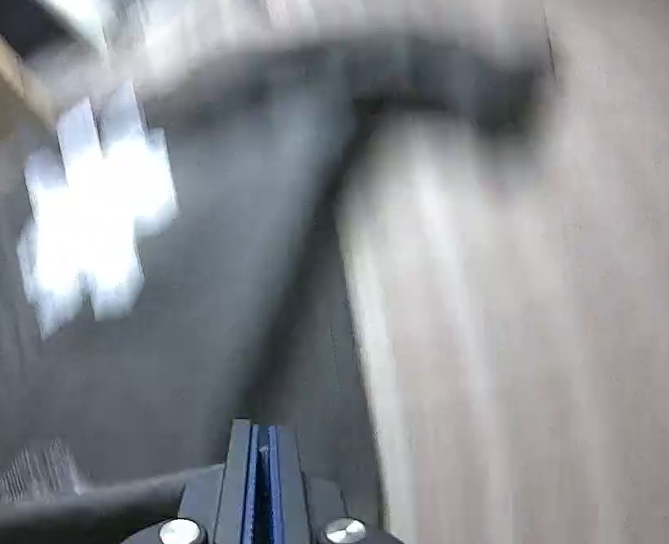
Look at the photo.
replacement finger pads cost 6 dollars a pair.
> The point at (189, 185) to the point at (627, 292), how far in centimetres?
30.4 cm.
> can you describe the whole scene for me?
the photo is badly motion-blurred, with a dark grey area on the left and a pale beige-grey surface on the right. a long dark shape runs up the middle and meets a dark curved band near the top, and there's a bright white jagged patch on the left. dark gripper fingers with blue inner edges poke in from the bottom.
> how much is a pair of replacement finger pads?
6 dollars
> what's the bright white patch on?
it's on the dark grey surface on the left side of the picture.
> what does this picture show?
a blurry view past a closed gripper, with a dark grey surface carrying a bright white patch on the left and a pale, streaky surface on the right.
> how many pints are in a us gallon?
8 pints
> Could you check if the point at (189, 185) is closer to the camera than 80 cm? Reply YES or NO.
YES.
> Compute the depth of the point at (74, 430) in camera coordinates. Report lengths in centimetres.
30.2 cm.
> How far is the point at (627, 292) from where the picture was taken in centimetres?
22.4 cm.
